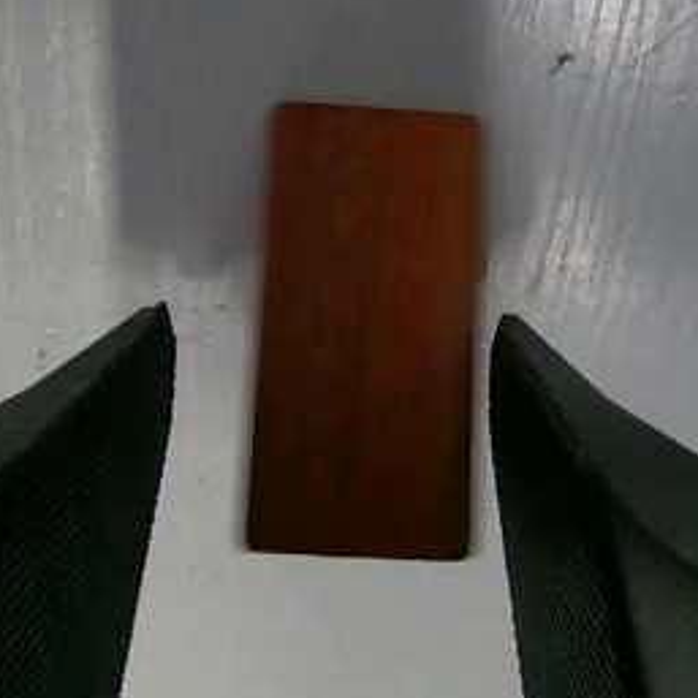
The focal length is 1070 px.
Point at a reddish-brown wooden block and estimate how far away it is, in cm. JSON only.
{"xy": [376, 188], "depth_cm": 13.7}
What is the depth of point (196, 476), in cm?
17.8
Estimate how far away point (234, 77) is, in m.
0.146
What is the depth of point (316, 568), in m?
0.188
